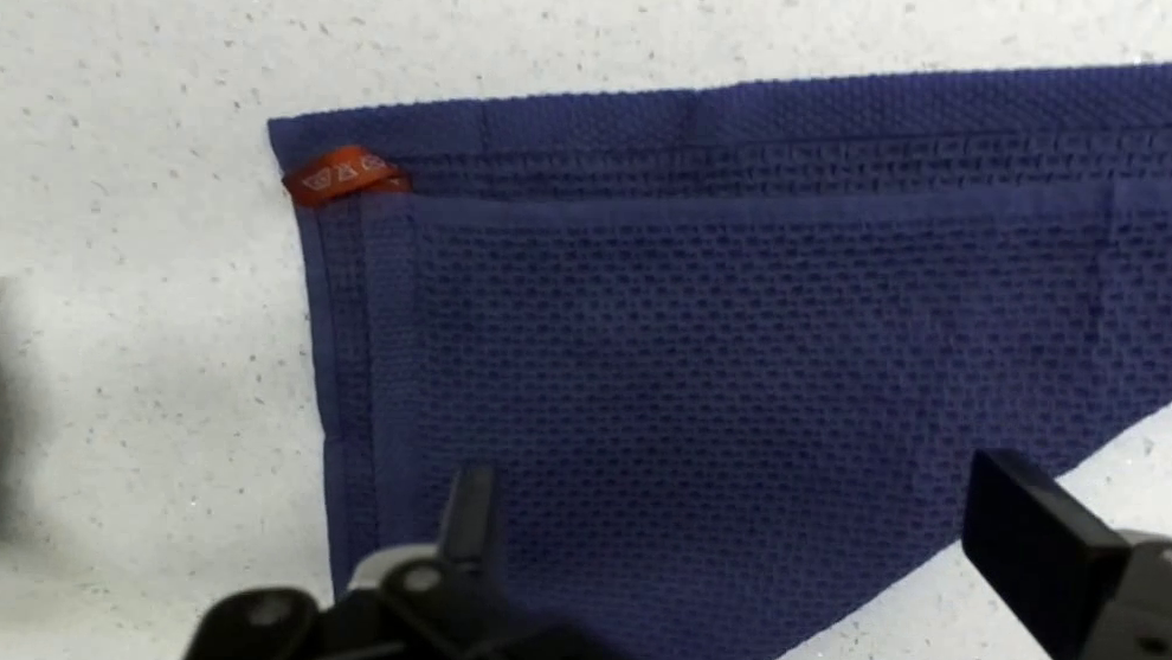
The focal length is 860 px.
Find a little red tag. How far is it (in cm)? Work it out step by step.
Pixel: (345, 175)
Edge pixels: (285, 185), (394, 165)
Apparent size = √((394 − 285)² + (185 − 165)²) = 111 px
True size ≈ 3.4 cm
Distance from the camera = focal length × true size ÷ apparent size = 860 × 3.4 ÷ 111 = 26.3 cm
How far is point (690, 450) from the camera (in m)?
0.29
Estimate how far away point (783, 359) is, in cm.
27.4
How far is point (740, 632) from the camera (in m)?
0.31
